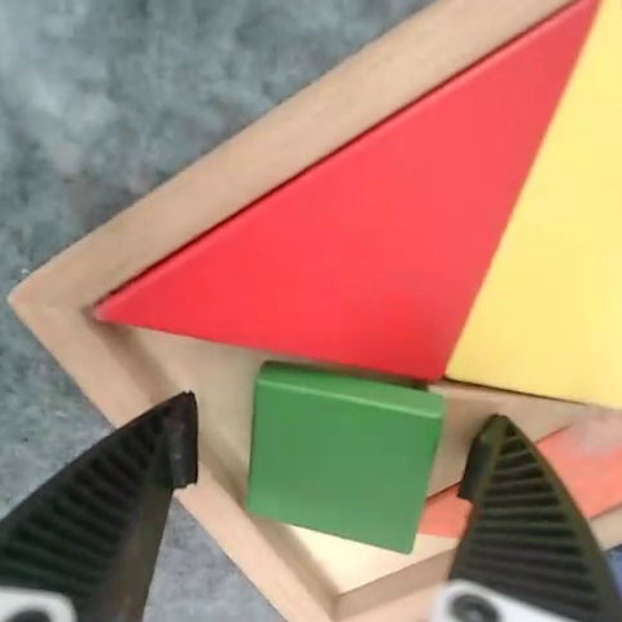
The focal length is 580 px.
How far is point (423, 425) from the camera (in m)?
0.108
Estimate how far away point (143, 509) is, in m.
0.095
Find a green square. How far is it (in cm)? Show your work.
Pixel: (344, 458)
Edge pixels: (252, 435), (430, 474)
Size in pixels = sqrt((430 - 252)^2 + (474 - 435)^2) = 182 px
Physical size: about 3.5 cm
Distance = focal length * physical size / size in pixels = 580 * 3.5 / 182 = 11.2 cm
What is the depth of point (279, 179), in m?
0.099
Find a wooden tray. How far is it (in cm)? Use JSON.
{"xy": [230, 189], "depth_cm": 10.0}
